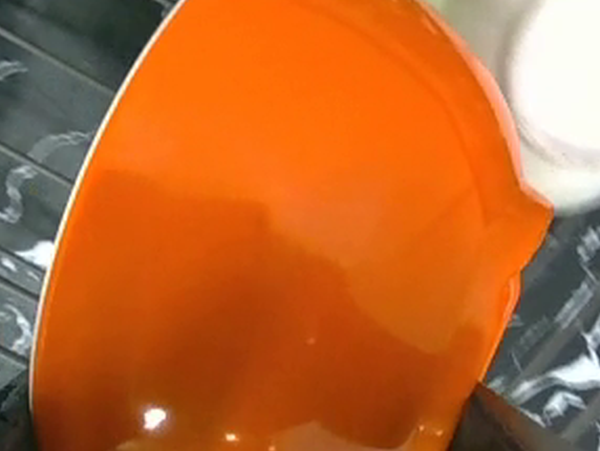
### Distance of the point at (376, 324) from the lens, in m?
0.11 m.

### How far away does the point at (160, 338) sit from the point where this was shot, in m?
0.11 m.

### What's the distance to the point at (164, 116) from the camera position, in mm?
104 mm.

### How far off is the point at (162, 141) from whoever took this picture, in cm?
10 cm.

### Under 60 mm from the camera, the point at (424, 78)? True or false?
False.

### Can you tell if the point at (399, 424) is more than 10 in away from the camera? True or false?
False.

